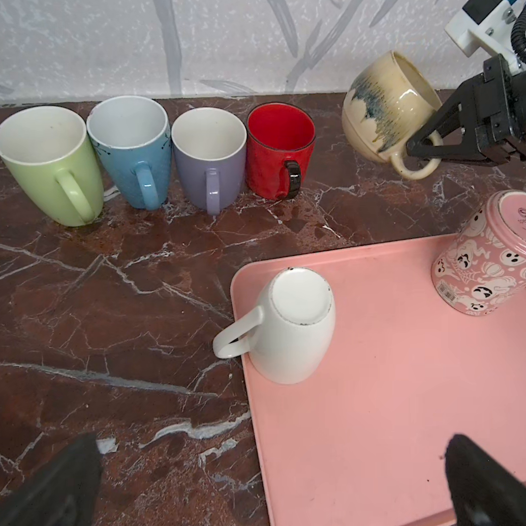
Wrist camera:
If the arm must approach the red mug @ 280,124 from the side without crossing over the ghost-print cup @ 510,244 in the image, should it come from the right or left?
Left.
Where should a highlight box go to cover the ghost-print cup, right or left?
Right.
To have a horizontal scan of the image reach the cream mug @ 392,100 before the white mug @ 283,331, should it begin at the right or left edge?
Right.
If a scanner read this picture from top to bottom, which of the ghost-print cup or the white mug @ 283,331 would get scanned first?
The ghost-print cup.
If you packed items into a bag while scanning the picture left to right, would the cream mug @ 392,100 go in after the white mug @ 283,331?
Yes.
Which would a tape measure from the camera show a smaller reading for, the white mug @ 283,331 or the red mug @ 280,124?
The white mug.
